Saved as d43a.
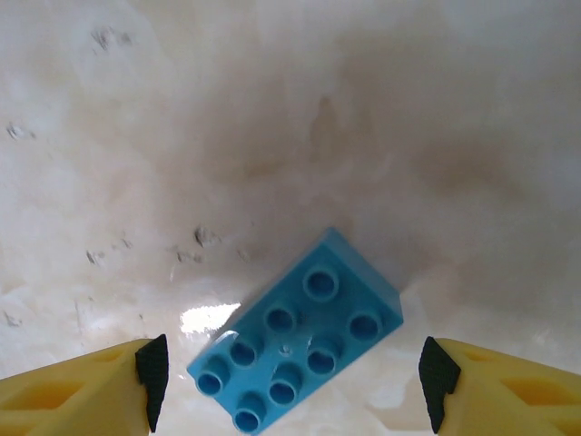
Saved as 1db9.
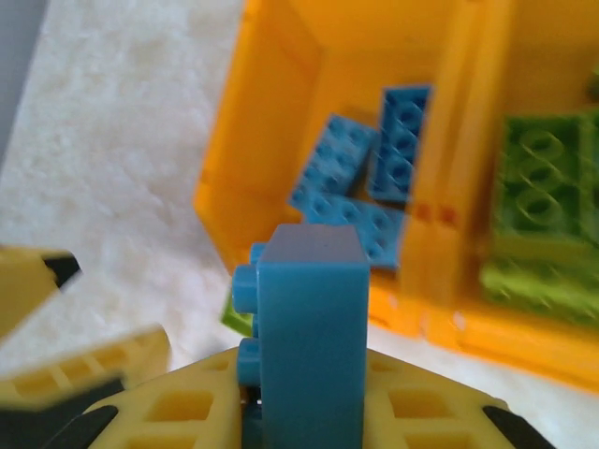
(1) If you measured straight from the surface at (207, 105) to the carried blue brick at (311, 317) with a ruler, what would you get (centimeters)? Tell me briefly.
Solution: Looks like 28.4 centimetres.
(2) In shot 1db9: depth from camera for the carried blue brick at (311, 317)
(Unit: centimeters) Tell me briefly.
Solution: 6.4 centimetres or so.
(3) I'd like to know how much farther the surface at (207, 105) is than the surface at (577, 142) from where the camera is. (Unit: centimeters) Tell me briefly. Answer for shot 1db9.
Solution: About 15.7 centimetres further away.
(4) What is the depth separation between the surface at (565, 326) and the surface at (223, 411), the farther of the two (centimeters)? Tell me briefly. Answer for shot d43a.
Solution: 3.4 centimetres, approximately.
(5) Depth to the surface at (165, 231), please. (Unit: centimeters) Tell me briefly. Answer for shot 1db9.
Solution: Maybe 31.1 centimetres.
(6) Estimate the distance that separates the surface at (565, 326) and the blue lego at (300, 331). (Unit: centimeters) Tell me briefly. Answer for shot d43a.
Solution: About 7.8 centimetres.
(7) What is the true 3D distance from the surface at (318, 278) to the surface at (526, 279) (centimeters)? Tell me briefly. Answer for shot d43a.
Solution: About 6.2 centimetres.
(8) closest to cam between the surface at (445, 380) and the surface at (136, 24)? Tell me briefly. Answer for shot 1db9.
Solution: Looks like the surface at (445, 380).
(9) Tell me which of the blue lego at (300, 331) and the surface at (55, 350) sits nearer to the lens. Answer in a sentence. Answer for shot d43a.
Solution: The closer one is the blue lego at (300, 331).
